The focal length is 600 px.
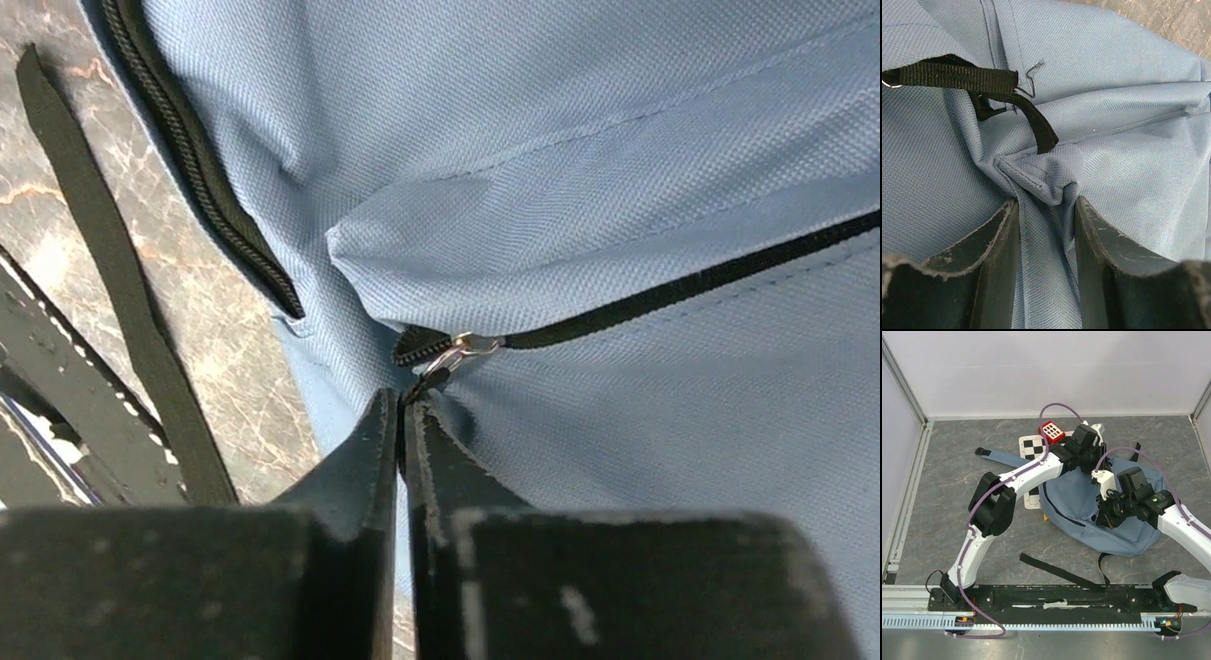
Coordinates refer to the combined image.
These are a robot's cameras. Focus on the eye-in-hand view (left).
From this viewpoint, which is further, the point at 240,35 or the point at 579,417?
the point at 579,417

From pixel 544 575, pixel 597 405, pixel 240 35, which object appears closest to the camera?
pixel 544 575

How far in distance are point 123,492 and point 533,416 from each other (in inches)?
10.07

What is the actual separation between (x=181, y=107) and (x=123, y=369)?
7.83 inches

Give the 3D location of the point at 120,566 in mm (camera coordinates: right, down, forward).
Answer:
(-17, 13, 31)

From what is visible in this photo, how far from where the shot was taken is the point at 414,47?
0.145 metres

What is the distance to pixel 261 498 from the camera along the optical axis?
0.294 metres

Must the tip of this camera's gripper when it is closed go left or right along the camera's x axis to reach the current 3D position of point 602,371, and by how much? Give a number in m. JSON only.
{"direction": "right", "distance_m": 0.052}

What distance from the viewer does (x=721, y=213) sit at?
0.462 feet

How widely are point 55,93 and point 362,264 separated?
0.229 metres

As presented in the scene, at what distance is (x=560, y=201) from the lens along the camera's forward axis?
0.483 feet

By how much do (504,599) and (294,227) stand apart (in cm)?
13.5

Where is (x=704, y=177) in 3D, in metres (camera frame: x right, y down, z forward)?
(0.060, -0.035, 0.138)

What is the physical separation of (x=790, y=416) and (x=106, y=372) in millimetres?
301

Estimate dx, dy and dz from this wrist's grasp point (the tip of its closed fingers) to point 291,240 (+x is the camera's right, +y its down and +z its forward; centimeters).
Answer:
(-2.9, -4.0, 0.3)

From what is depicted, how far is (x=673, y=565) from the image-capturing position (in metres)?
0.032

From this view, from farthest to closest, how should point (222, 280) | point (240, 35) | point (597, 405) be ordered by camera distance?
point (222, 280) → point (597, 405) → point (240, 35)

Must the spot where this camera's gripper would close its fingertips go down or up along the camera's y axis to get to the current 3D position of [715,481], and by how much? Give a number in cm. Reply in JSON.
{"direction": "down", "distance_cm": 2.4}

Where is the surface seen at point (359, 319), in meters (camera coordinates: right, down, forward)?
(-0.022, -0.003, 0.157)

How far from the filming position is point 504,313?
146 mm

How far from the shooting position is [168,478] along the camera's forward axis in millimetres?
303

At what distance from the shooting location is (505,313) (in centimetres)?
14.6

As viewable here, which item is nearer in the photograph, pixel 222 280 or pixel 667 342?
pixel 667 342

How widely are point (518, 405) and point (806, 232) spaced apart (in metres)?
0.078

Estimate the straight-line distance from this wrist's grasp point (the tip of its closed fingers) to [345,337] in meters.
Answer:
0.023

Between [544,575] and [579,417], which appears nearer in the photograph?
[544,575]

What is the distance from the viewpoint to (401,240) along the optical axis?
0.504 feet
